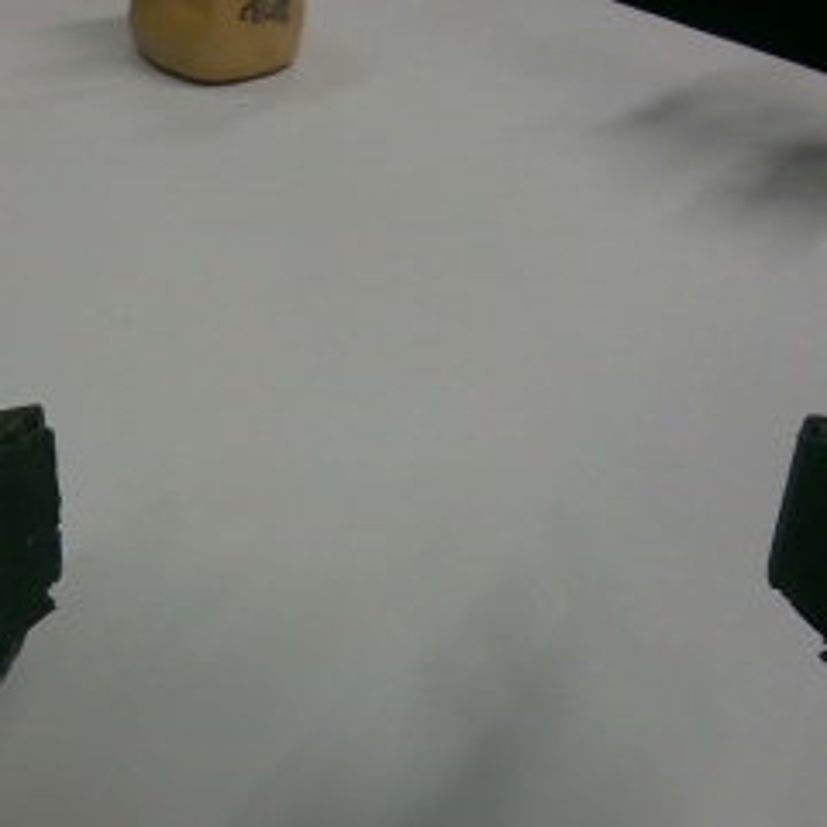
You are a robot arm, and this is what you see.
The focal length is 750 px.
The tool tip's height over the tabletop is 5.8 cm.
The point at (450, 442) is 0.0 cm above the tabletop.
